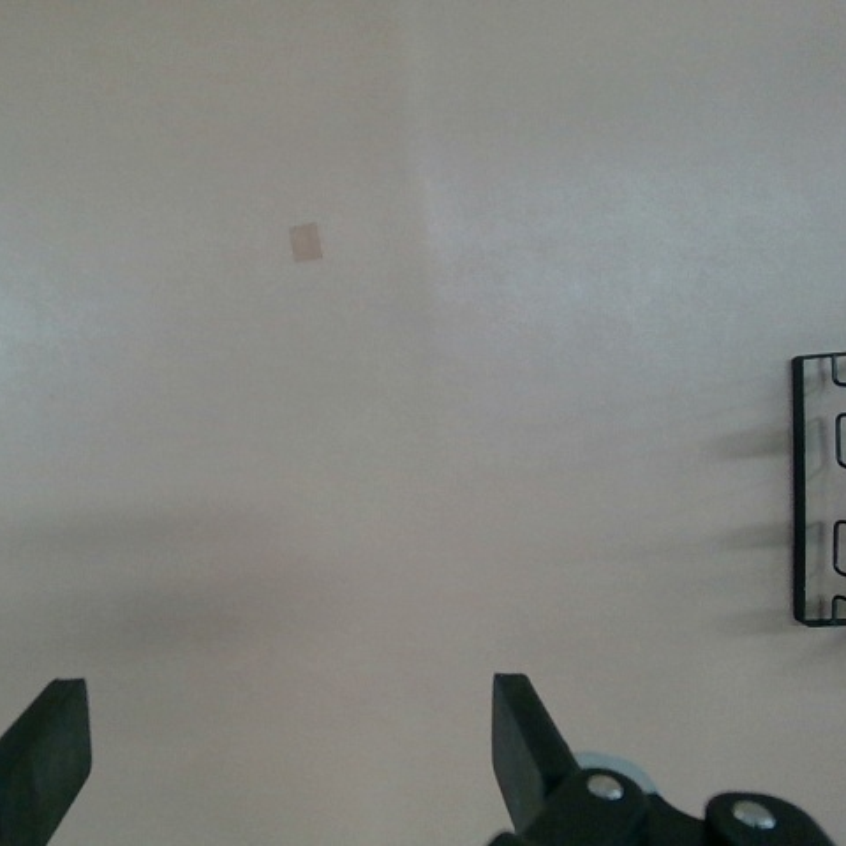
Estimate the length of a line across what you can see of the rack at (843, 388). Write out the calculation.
Physical size ≈ 22.7 cm
Edges: (843, 353), (843, 624)
Size in pixels = 624 - 353 = 271 px
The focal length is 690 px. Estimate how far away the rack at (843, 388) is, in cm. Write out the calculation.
Distance = focal length × physical size / size in pixels = 690 × 22.7 / 271 = 57.8 cm
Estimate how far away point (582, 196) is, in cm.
55.2
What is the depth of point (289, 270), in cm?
56.6
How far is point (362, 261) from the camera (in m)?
0.56
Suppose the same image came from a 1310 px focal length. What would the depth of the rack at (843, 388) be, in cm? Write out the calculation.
Distance = focal length × physical size / size in pixels = 1310 × 22.7 / 271 = 109.7 cm
